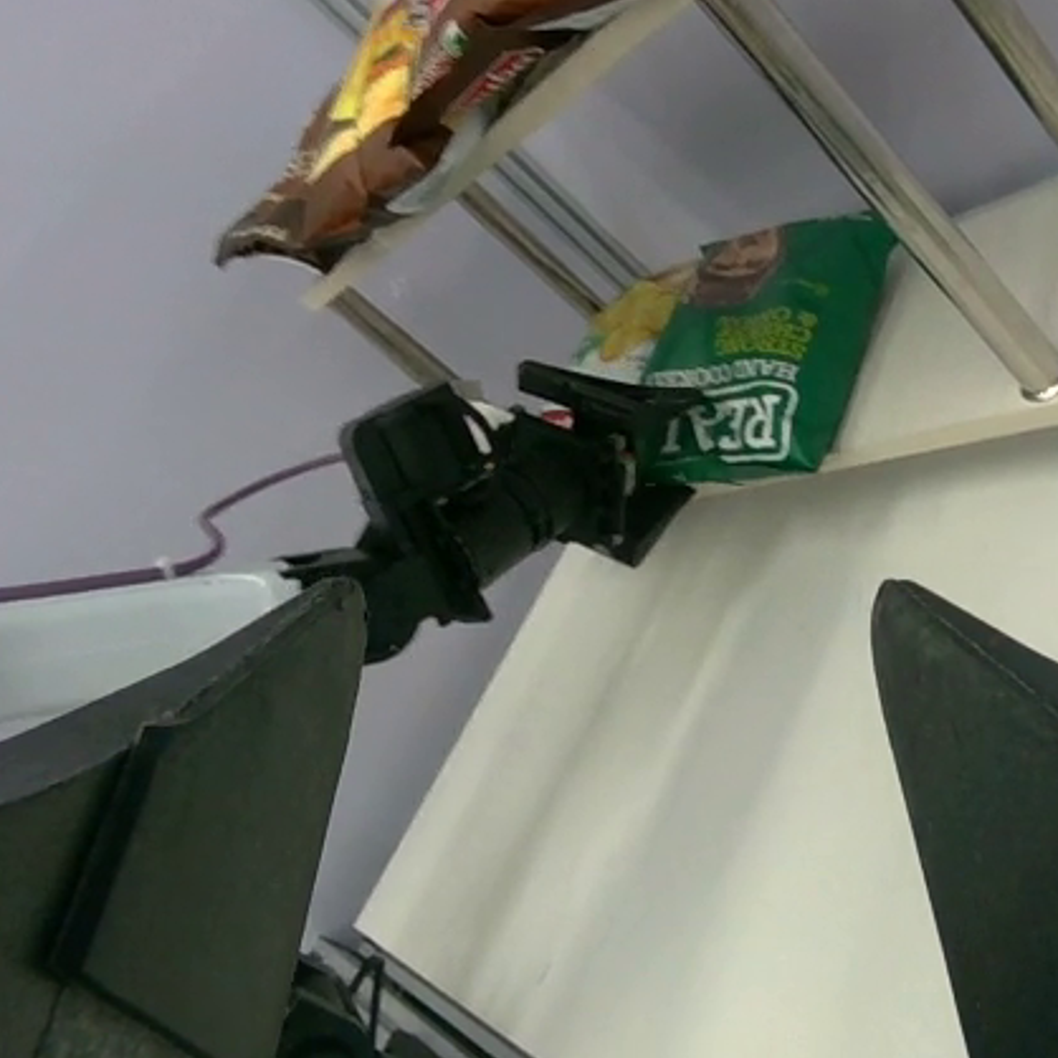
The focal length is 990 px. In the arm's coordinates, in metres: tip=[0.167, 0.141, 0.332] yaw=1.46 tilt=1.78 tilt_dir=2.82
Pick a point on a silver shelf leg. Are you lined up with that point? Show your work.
Silver shelf leg: pixel (742, 8)
Where the gripper would land if it went straight down: right of the picture
Gap right in the picture ≈ 0.063 m (as if seen from straight overhead; perspective puts the point's pixel left of the landing spot)
Gap up in the picture ≈ 0.335 m
Picture right, in the arm's axes = (cos(yaw), sin(yaw)) = (cos(1.46), sin(1.46)) = (0.111, 0.994)
Picture up, in the arm's axes = (-sin(yaw), cos(yaw)) = (-0.994, 0.111)
Move = gap right × picture right + gap up × picture up = 0.063 × (0.111, 0.994) + 0.335 × (-0.994, 0.111) = (-0.326, 0.100) m
Goal = tip + move = (0.167, 0.141) + (-0.326, 0.100) = (-0.159, 0.241) m
Distance to move = √((-0.326)² + 0.100²) = 0.341 m
Lined up (within 0.02 m)? 0.341 ≥ 0.02, so no
